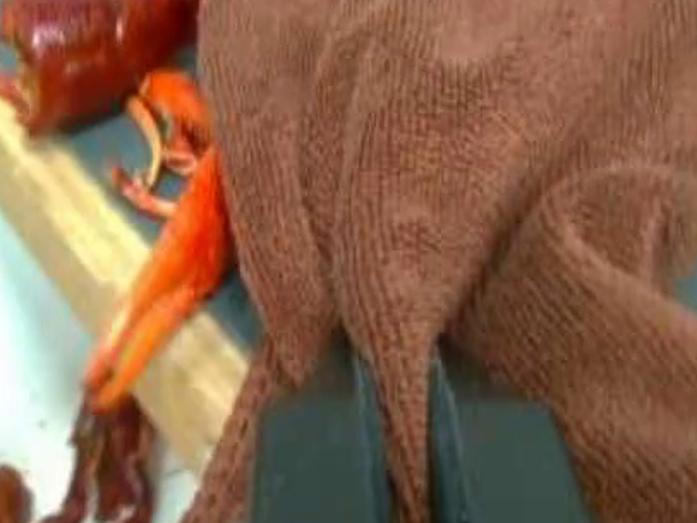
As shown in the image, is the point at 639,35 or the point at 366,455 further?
the point at 639,35

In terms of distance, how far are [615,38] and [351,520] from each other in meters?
0.098

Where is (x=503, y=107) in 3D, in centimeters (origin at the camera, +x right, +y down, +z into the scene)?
(2.7, -2.0, 14.9)

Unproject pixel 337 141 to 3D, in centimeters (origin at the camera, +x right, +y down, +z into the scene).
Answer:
(-0.2, -1.6, 15.0)

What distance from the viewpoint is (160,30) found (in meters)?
0.196

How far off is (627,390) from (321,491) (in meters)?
0.054

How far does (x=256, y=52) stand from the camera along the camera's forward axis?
0.171m

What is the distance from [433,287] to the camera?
0.131 metres

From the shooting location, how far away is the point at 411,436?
4.64 inches

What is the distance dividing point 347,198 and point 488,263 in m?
0.025

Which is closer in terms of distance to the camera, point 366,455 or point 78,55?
point 366,455

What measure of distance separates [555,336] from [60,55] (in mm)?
117

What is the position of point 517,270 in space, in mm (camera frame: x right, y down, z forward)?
(28, 1, 138)

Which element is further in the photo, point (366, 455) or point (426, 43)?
point (426, 43)

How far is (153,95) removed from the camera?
0.634 feet

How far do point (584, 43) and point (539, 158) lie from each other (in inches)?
0.93

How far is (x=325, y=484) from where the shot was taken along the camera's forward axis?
101mm

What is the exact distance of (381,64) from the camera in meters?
0.153

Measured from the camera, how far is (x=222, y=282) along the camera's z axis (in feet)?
0.532

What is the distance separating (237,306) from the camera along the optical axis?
0.520 ft

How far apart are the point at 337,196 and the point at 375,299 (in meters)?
0.019
